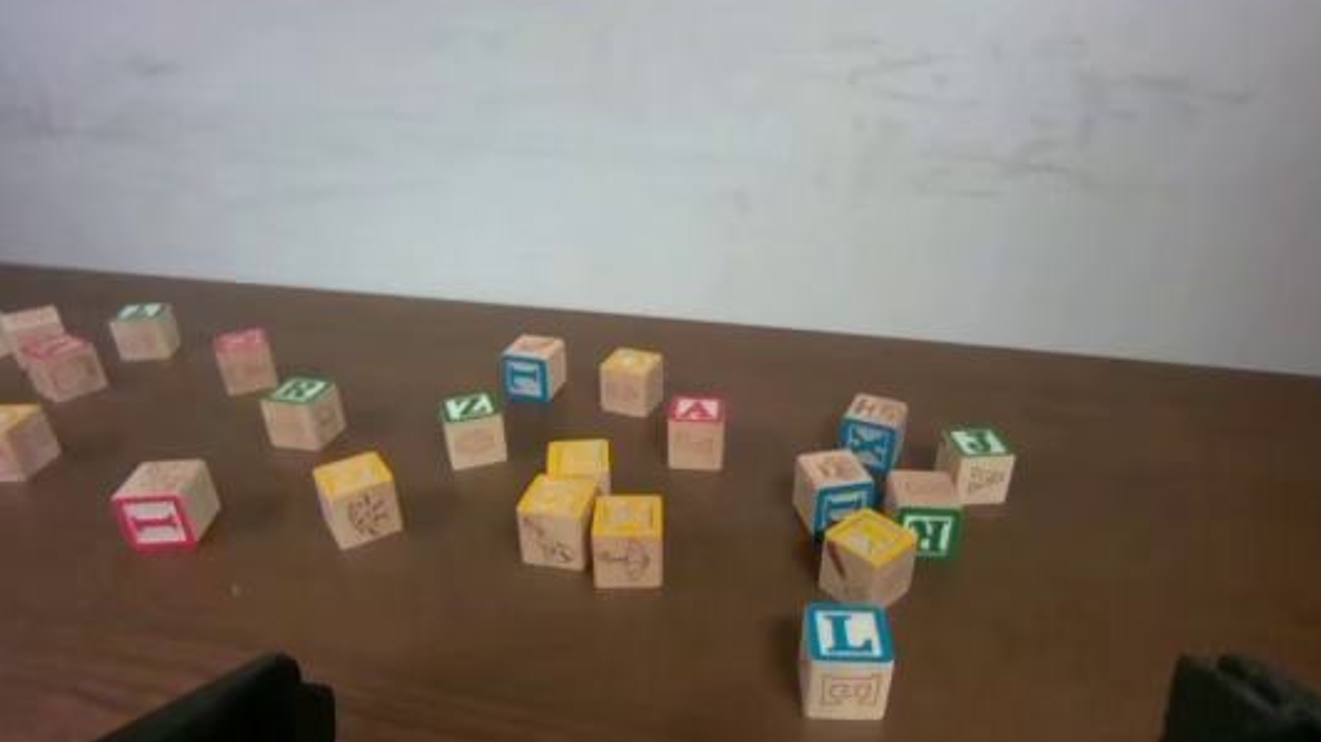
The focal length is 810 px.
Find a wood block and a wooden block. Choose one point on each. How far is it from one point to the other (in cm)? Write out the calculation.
Wood block: pixel (626, 522), depth: about 35.8 cm
Wooden block: pixel (356, 487), depth: about 37.7 cm
Gap across the image: about 13.0 cm
Depth gap = 37.7 - 35.8 = 1.9 cm
Total distance = sqrt(gap across the image^2 + depth gap^2) = sqrt(13.0^2 + 1.9^2) = 13.1 cm
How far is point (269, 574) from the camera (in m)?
0.37
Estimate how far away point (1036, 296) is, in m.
0.59
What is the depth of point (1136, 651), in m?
0.34
